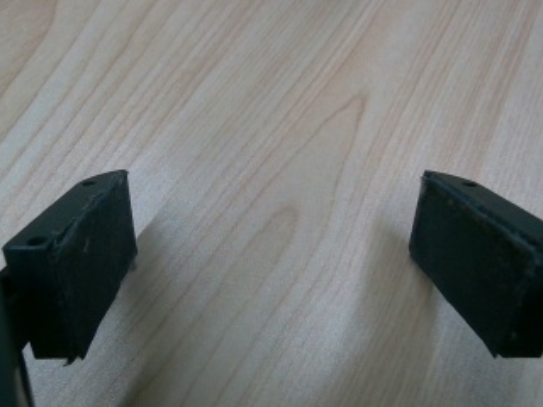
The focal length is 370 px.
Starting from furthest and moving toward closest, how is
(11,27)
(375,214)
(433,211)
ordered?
1. (11,27)
2. (375,214)
3. (433,211)

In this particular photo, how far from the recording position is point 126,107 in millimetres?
121

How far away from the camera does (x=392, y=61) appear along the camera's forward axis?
0.136 meters

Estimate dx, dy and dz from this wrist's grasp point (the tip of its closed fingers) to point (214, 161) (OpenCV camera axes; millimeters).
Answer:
(-21, -15, 3)

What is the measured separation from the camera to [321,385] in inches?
3.58

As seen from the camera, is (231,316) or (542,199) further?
(542,199)

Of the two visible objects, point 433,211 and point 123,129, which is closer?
point 433,211

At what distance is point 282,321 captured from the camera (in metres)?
0.096

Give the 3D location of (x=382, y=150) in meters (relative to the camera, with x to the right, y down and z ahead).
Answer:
(0.035, -0.017, 0.120)

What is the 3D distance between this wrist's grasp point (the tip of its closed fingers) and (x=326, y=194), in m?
0.015

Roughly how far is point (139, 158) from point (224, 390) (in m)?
0.071

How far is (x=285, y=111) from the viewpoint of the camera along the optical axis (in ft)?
0.407

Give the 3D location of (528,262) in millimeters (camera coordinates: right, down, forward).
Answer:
(43, 10, 64)

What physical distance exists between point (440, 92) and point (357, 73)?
29 mm

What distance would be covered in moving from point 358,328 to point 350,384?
0.045ft

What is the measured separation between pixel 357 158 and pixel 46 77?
0.111 metres

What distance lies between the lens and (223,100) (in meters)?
0.124

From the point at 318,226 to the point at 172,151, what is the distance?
0.167 ft

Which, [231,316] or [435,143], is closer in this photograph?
[231,316]

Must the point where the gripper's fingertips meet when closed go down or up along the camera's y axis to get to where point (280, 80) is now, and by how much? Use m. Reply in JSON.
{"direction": "up", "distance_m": 0.045}

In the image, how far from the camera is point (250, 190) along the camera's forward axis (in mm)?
111

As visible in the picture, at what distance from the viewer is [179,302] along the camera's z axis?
3.80 inches

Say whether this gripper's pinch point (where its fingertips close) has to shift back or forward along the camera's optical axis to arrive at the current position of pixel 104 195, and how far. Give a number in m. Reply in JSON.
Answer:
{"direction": "back", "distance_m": 0.038}

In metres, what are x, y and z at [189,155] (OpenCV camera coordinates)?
(-0.026, -0.015, 0.115)

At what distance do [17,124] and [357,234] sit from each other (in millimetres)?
114

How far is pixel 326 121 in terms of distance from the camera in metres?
0.124

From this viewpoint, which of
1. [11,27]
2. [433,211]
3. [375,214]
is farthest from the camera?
[11,27]
